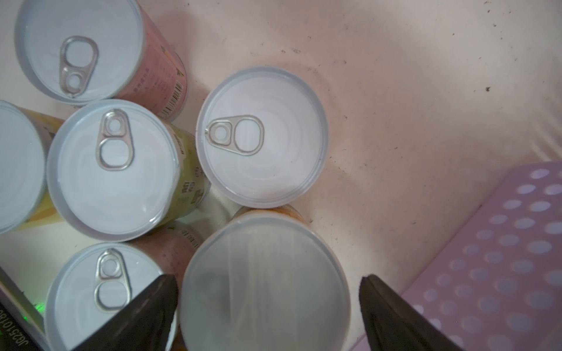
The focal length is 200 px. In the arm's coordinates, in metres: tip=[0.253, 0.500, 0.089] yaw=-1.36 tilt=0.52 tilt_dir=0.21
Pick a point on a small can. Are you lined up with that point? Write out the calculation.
Small can: at (127, 180)
Going straight down, the gripper lands at: (272, 287)
Offset right in the image ≈ -0.083 m
Offset up in the image ≈ 0.047 m
Image right, in the arm's axes = (cos(yaw), sin(yaw)) = (cos(-1.36), sin(-1.36)) = (0.209, -0.978)
Image up, in the arm's axes = (-sin(yaw), cos(yaw)) = (0.978, 0.209)
Move = offset right · image right + offset up · image up = -0.083 · (0.209, -0.978) + 0.047 · (0.978, 0.209) = (0.029, 0.091) m
Goal = tip + move = (0.253, 0.500) + (0.029, 0.091) = (0.282, 0.591) m
Length of the move = √(0.029² + 0.091²) = 0.096 m
Lined up (within 0.02 m)? 0.096 ≥ 0.02, so no
